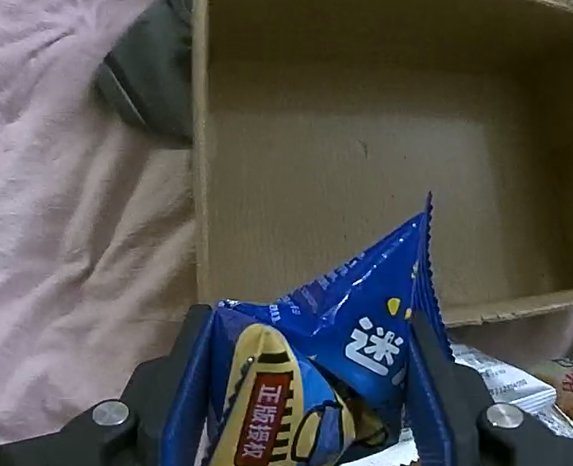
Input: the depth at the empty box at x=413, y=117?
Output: Roughly 13.0 in
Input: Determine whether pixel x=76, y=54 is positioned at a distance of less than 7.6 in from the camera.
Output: No
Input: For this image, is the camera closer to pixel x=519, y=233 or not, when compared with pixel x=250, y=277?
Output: No
